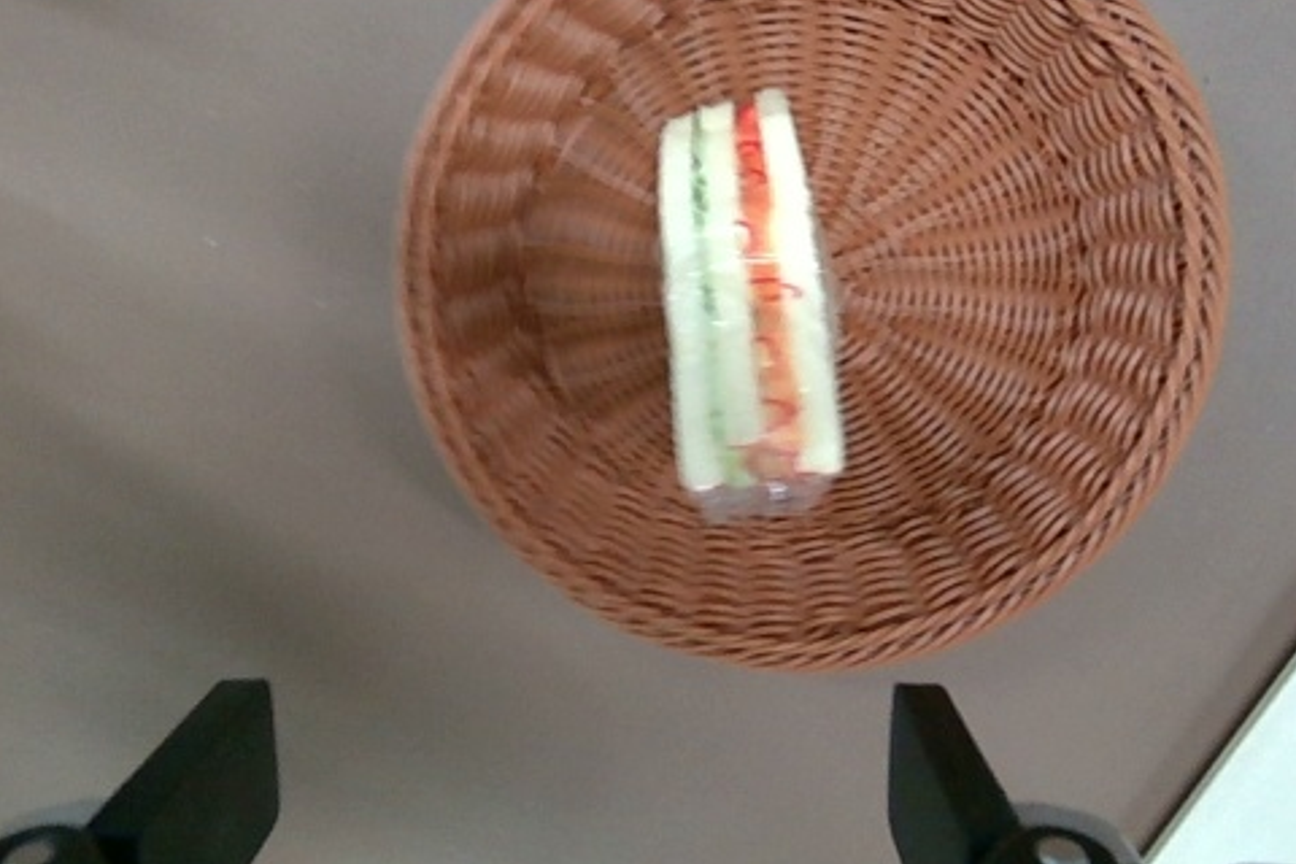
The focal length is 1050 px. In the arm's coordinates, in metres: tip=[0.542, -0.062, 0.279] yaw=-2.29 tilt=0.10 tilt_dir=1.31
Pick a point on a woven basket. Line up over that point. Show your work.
Woven basket: pixel (1027, 214)
Spot straight below the gripper: (671, 423)
Offset right in the image ≈ 0.128 m
Offset up in the image ≈ 0.056 m
Image right, in the arm's axes = (cos(yaw), sin(yaw)) = (cos(-2.29), sin(-2.29)) = (-0.659, -0.752)
Image up, in the arm's axes = (-sin(yaw), cos(yaw)) = (0.752, -0.659)
Move = offset right × image right + offset up × image up = 0.128 × (-0.659, -0.752) + 0.056 × (0.752, -0.659) = (-0.042, -0.133) m
Target = tip + move = (0.542, -0.062) + (-0.042, -0.133) = (0.500, -0.195) m
Distance to move = √((-0.042)² + (-0.133)²) = 0.139 m
Lined up before the move (within 0.02 m)? 0.139 ≥ 0.02, so no
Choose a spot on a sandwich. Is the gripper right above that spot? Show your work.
Sandwich: pixel (743, 303)
Spot straight below the gripper: (671, 423)
Offset right in the image ≈ 0.021 m
Offset up in the image ≈ 0.033 m
Image right, in the arm's axes = (cos(yaw), sin(yaw)) = (cos(-2.29), sin(-2.29)) = (-0.659, -0.752)
Image up, in the arm's axes = (-sin(yaw), cos(yaw)) = (0.752, -0.659)
Move = offset right × image right + offset up × image up = 0.021 × (-0.659, -0.752) + 0.033 × (0.752, -0.659) = (0.011, -0.038) m
Target = tip + move = (0.542, -0.062) + (0.011, -0.038) = (0.553, -0.100) m
Distance to move = √(0.011² + (-0.038)²) = 0.040 m
Lined up (within 0.02 m)? 0.040 ≥ 0.02, so no
